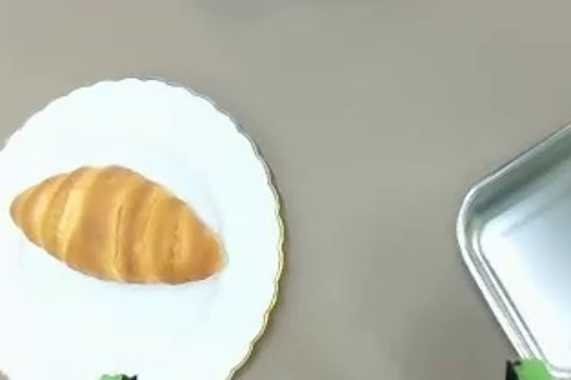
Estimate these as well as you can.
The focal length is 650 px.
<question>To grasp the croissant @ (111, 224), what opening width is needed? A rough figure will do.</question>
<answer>7 centimetres.</answer>
